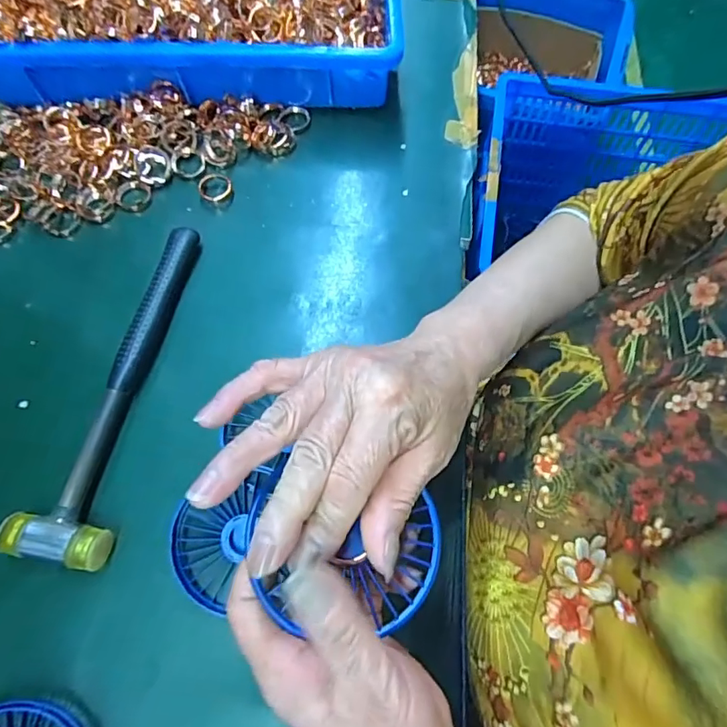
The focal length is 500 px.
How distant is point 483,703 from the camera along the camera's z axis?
0.244m

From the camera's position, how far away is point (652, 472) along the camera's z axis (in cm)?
19.3

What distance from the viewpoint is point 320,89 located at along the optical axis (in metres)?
0.439

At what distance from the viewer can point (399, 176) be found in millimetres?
425

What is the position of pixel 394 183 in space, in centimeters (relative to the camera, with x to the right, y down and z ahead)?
(2.7, -15.4, 42.3)

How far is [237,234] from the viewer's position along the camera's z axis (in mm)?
404

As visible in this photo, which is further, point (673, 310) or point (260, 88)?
point (260, 88)

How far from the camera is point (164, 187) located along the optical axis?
0.417 metres

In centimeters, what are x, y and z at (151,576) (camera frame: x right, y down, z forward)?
(-13.1, 13.1, 31.6)

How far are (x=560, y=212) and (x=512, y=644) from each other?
27.5 cm

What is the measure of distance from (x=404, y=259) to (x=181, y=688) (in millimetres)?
318

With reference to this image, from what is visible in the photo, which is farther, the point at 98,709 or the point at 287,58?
the point at 287,58

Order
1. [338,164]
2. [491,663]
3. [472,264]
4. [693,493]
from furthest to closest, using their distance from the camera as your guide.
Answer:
1. [472,264]
2. [338,164]
3. [491,663]
4. [693,493]

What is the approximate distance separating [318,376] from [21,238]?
1.043ft

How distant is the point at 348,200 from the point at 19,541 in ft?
1.071

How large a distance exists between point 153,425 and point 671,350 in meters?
0.309

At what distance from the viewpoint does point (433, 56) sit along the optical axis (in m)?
0.481

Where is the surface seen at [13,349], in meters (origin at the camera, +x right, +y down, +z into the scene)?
(-0.252, -0.011, 0.371)

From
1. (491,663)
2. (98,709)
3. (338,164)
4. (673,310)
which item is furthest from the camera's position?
(338,164)

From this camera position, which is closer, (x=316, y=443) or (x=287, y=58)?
(x=316, y=443)

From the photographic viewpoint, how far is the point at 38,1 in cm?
38.8

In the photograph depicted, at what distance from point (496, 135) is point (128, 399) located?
803 mm

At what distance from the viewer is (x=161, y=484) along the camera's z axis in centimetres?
33.4
